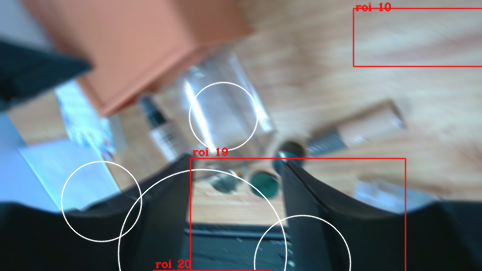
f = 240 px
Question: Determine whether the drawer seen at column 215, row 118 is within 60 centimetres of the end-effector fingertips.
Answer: Yep.

